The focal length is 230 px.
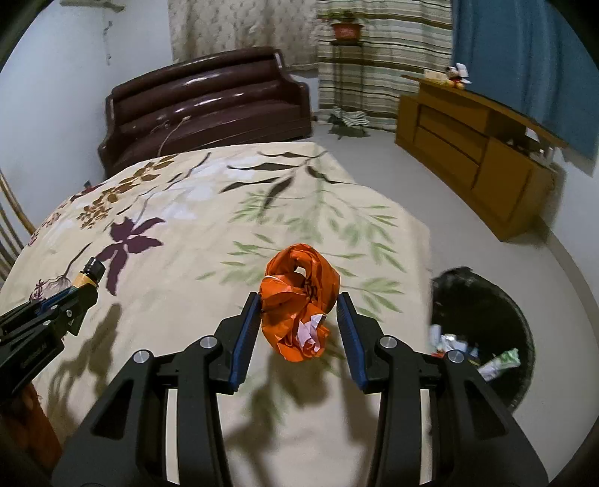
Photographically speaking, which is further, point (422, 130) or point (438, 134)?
point (422, 130)

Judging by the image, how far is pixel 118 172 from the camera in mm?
1350

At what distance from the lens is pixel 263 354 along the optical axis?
0.469ft

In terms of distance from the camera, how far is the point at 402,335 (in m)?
0.142

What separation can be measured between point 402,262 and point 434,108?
160.7cm

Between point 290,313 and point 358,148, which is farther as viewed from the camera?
point 358,148

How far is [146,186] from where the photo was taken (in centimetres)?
33.9

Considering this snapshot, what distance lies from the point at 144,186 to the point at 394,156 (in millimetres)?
1819

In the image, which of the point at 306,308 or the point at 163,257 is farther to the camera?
the point at 163,257

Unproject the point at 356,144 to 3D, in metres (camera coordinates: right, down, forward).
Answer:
(0.497, -0.861, 1.878)

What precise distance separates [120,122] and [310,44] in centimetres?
210.6

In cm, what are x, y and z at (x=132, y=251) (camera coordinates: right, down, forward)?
(-19.6, 1.1, 21.9)

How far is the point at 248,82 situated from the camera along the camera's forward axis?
1.923 meters

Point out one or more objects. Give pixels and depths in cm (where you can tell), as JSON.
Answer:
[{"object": "potted plant", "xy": [346, 26]}, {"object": "crumpled orange wrapper", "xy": [299, 304], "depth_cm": 10.1}]

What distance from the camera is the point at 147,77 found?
4.635ft

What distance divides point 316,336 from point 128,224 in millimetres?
302

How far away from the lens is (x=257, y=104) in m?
1.871

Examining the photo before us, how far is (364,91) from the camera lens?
186.6 cm
